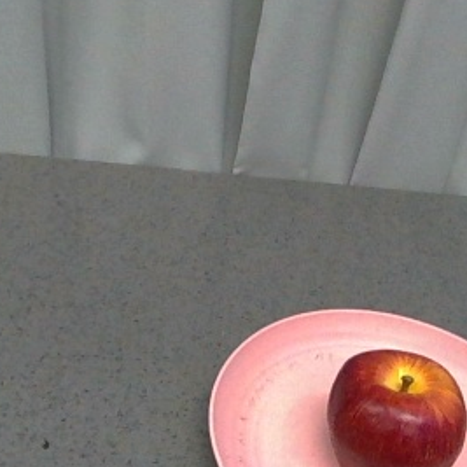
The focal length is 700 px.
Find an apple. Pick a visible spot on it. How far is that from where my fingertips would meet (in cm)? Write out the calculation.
Where the fingertips would meet: at (239, 366), depth: about 10.2 cm
Apple: at (397, 403), depth: about 38.7 cm
Ahead = object depth - fingertip depth = 38.7 - 10.2 = 28.5 cm
Right of the fingertips: about 11.7 cm
Down from the fingertips: about 7.2 cm
Distance = sqrt(ahead^2 + right^2 + down^2) = sqrt(28.5^2 + 11.7^2 + 7.2^2) = 31.6 cm
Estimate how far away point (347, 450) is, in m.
0.399
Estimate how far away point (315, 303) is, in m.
0.583
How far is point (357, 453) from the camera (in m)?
0.394
